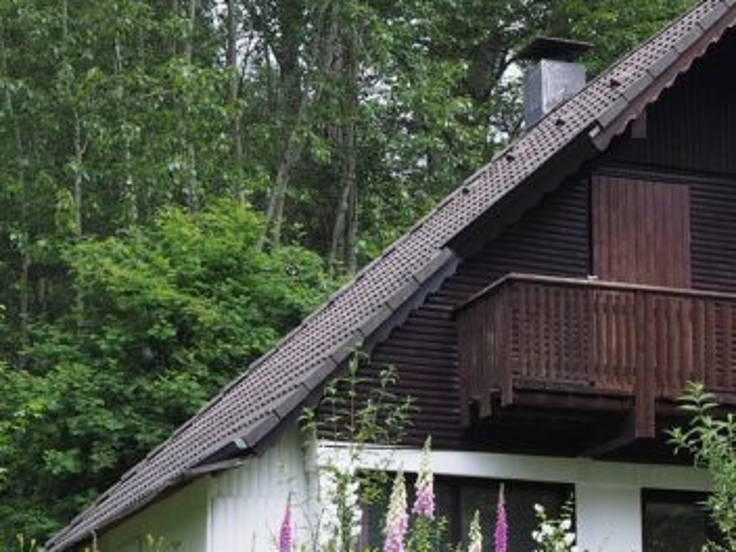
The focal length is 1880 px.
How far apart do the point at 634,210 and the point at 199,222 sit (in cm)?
859

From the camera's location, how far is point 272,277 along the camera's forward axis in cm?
2562

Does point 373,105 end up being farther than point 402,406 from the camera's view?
Yes

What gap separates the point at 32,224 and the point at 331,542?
2002 cm

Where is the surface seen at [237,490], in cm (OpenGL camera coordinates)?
(-117, -192, -1689)

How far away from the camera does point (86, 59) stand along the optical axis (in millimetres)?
28703

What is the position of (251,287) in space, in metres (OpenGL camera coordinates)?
(-1.54, -0.16, -25.38)

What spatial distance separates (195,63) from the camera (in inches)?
1170

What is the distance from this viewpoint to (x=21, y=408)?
23.6 meters

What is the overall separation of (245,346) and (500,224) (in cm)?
774

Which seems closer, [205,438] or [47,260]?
[205,438]

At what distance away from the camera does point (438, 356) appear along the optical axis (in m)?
17.4

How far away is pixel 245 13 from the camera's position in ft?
109

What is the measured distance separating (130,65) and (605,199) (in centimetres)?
1281

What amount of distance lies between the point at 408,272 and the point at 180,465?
9.21 feet

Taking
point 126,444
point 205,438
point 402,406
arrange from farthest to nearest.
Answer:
1. point 126,444
2. point 205,438
3. point 402,406

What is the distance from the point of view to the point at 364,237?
29.9m

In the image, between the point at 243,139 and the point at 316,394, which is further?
the point at 243,139

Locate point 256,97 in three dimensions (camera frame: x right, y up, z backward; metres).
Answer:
(-1.92, 3.08, -33.21)

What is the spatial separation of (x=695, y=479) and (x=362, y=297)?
398 centimetres

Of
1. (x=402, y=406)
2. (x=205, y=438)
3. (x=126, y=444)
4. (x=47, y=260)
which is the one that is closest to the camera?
(x=402, y=406)

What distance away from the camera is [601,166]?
1860 centimetres

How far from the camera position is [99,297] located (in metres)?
25.9
